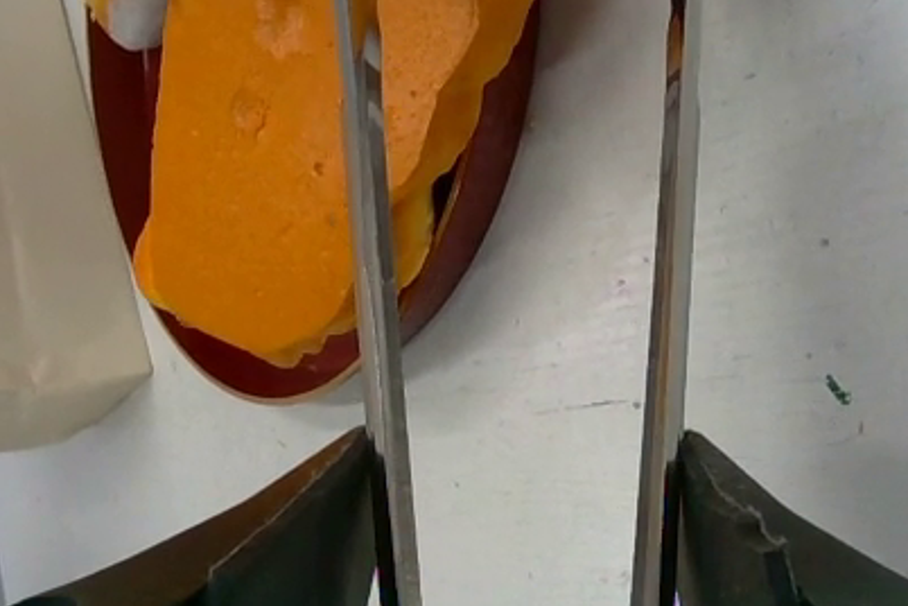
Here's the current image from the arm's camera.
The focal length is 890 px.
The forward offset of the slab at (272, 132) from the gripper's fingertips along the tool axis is 10.6 cm.
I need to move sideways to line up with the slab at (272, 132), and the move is 7.1 cm to the left.
